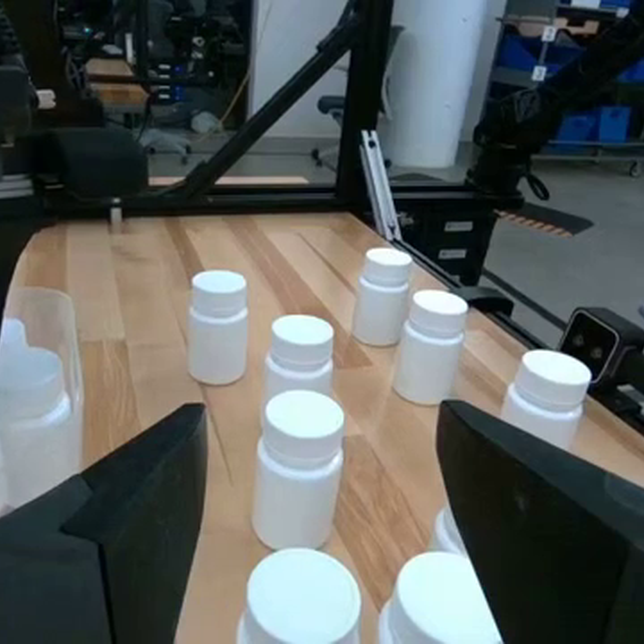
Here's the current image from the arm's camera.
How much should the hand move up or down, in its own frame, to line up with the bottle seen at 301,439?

down: 74 millimetres

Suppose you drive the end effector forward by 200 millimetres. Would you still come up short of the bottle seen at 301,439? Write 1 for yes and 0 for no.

0

